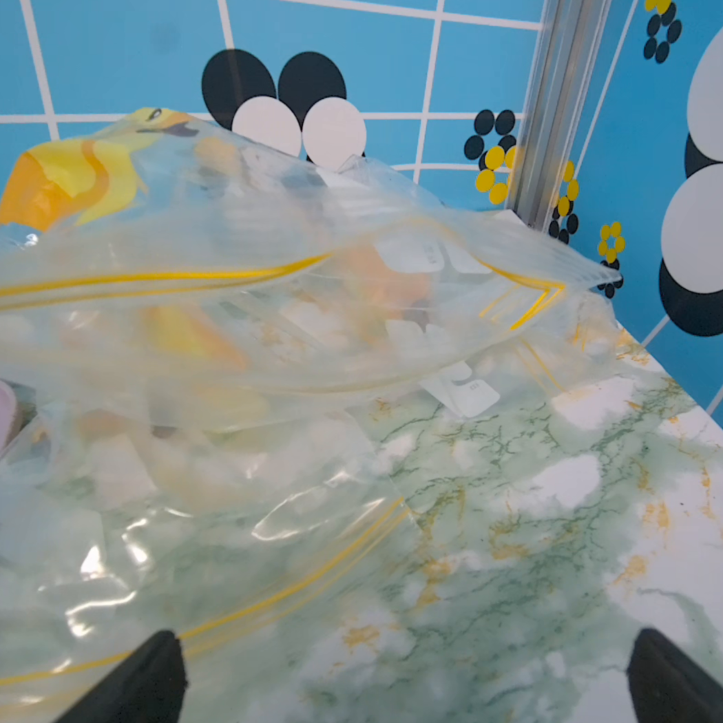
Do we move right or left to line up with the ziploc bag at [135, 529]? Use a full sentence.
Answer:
Measured against the claw, the ziploc bag at [135, 529] lies left.
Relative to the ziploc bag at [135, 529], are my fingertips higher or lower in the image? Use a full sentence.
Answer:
The fingertips are lower in the image.
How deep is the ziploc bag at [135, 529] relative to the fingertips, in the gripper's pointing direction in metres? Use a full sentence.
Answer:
For the fingertips to be even with the ziploc bag at [135, 529], the arm must advance 0.087 metres.
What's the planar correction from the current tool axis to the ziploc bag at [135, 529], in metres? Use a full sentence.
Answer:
To center the ziploc bag at [135, 529] on the tool axis, the gripper moves 0.110 metres to the left and 0.047 metres down.
